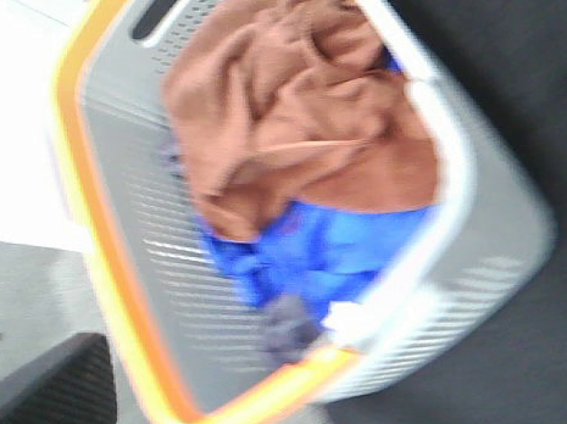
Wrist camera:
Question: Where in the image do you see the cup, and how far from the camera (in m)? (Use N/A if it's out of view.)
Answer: N/A

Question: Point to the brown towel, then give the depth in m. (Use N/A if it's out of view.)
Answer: (295, 109), 0.502 m

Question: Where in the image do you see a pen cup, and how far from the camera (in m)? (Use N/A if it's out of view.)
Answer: N/A

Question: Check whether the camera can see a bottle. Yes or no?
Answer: no

